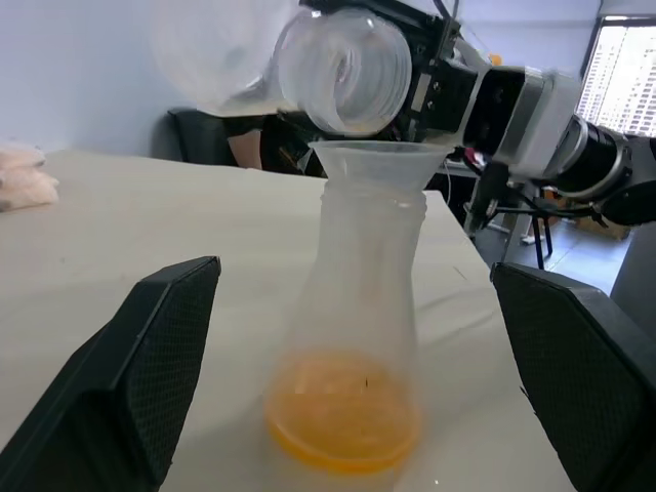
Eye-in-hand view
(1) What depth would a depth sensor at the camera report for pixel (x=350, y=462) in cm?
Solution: approximately 17.9 centimeters
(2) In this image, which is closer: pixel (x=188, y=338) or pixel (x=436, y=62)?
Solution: pixel (x=188, y=338)
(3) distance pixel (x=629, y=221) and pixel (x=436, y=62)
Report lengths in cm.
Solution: approximately 20.2 centimeters
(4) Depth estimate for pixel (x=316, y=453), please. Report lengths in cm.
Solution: approximately 18.1 centimeters
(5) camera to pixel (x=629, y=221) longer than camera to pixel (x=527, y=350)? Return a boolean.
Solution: true
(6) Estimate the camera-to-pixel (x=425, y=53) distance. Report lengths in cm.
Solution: approximately 19.2 centimeters
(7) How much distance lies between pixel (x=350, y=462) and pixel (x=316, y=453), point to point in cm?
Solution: approximately 1.6 centimeters
